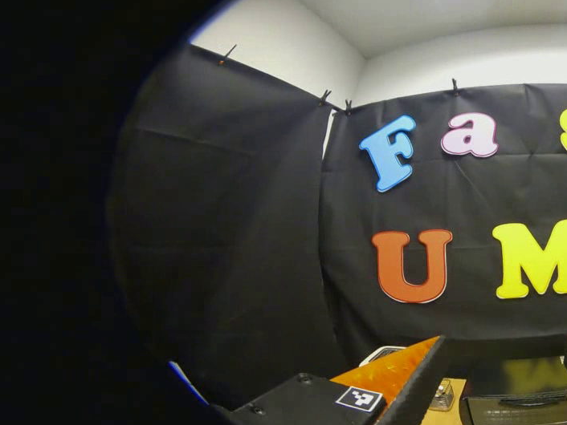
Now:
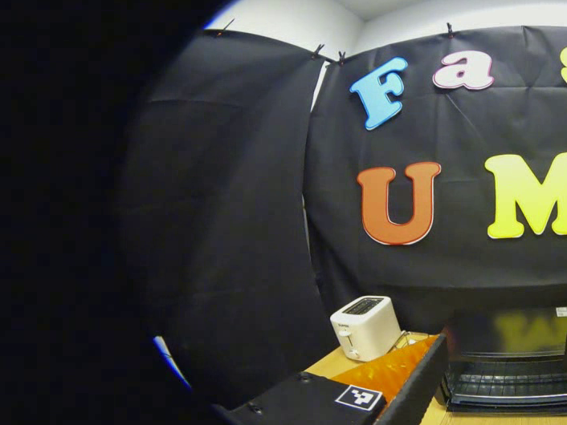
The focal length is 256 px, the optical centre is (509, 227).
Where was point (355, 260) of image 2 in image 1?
[372, 314]
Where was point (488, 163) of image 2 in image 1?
[495, 232]
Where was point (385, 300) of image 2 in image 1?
hidden
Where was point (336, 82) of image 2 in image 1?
[345, 134]
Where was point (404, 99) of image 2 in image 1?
[414, 162]
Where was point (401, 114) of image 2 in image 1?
[412, 178]
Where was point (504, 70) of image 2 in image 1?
[508, 136]
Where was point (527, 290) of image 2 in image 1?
[532, 341]
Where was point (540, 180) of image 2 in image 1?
[542, 246]
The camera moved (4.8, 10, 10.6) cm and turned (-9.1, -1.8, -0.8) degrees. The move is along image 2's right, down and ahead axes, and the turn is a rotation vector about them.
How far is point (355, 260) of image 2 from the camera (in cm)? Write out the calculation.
In image 1: (372, 314)
Lens distortion: too large to triangulate
Depth ≈ 79.0 cm
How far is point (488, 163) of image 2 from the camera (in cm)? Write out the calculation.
In image 1: (495, 232)
Lens distortion: too large to triangulate
Depth ≈ 79.8 cm
